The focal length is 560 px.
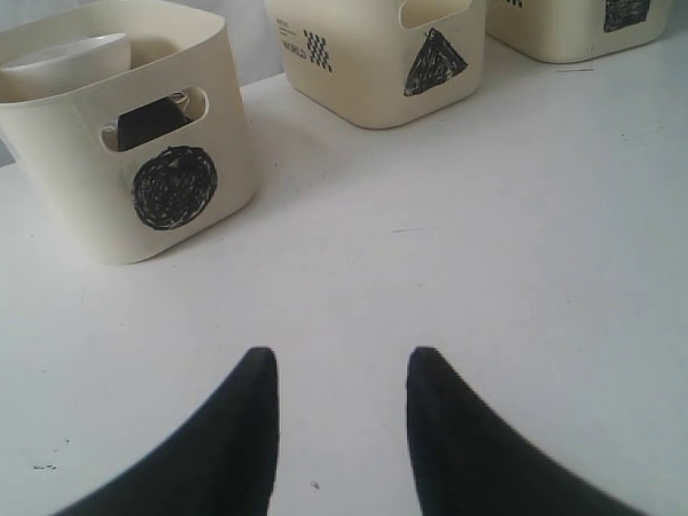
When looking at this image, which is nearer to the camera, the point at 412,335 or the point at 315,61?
the point at 412,335

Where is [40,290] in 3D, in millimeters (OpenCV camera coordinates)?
(-232, 25, 433)

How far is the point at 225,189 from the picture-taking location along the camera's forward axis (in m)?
0.443

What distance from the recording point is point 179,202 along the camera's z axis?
1.376 ft

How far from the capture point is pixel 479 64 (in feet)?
1.753

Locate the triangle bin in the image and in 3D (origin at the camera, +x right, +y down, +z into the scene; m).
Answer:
[359,80], at (0.014, -0.163, 0.513)

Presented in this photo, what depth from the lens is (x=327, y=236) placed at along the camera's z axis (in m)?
0.427

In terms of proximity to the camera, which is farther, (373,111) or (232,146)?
(373,111)

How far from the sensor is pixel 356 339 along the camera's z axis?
339 millimetres

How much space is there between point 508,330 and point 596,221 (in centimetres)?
12.1

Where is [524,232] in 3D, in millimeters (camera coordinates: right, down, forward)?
(125, -18, 394)

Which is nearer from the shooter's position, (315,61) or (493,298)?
(493,298)

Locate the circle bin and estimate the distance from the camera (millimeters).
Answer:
[62,182], 374 millimeters

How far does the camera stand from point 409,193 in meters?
0.456

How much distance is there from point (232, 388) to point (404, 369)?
226mm

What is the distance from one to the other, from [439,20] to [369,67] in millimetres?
70

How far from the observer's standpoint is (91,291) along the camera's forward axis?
16.57 inches

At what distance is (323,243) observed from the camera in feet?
1.380

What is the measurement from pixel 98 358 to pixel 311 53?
1.188ft
